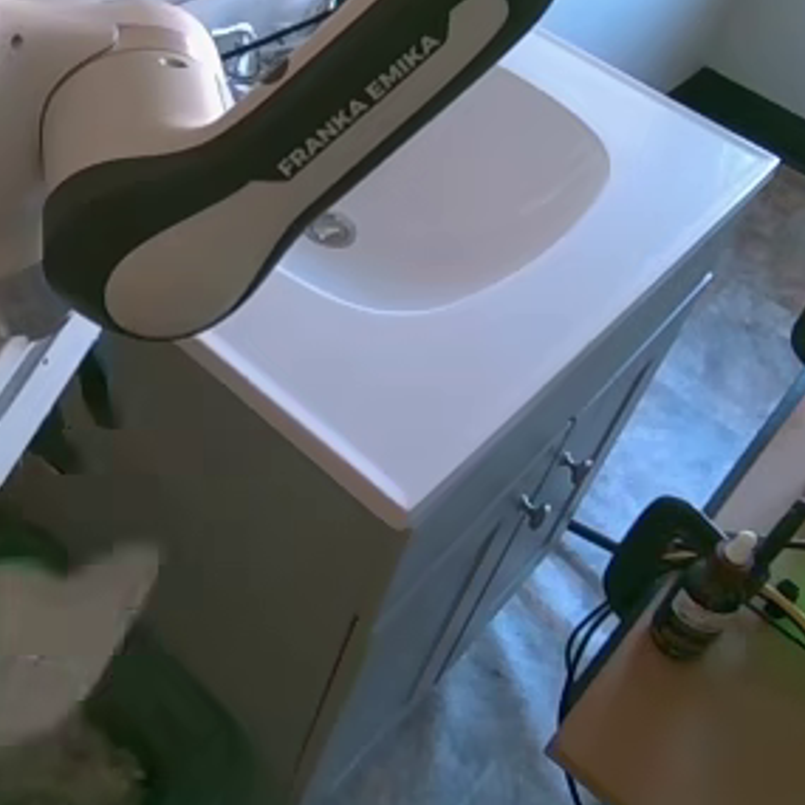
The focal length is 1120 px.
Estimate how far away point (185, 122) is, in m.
0.491
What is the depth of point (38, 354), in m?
0.641
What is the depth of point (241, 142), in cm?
45.4
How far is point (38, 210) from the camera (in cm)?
56.2
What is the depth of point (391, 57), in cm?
44.4
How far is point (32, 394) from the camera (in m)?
0.643
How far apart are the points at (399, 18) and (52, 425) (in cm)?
36.5
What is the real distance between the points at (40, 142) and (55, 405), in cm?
20.4
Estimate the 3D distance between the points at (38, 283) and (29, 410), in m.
0.098
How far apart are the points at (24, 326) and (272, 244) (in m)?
0.179
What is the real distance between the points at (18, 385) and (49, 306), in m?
0.059
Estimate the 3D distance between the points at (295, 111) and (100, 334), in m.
0.309
